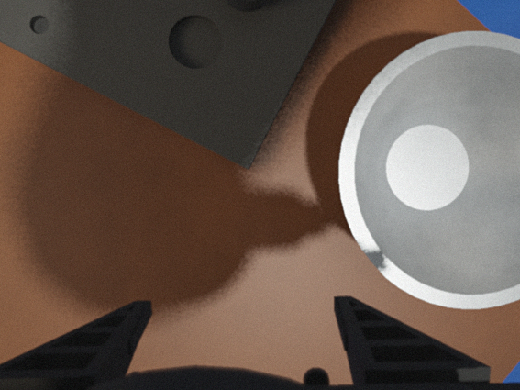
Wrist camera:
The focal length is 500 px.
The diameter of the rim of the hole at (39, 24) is 0.007m.
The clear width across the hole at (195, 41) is 0.021m.
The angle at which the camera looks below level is 84°.
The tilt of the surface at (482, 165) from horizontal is 58°.
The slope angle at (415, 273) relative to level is 60°.
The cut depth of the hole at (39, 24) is 0.004m.
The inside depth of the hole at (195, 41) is 0.004m.
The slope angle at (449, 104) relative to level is 58°.
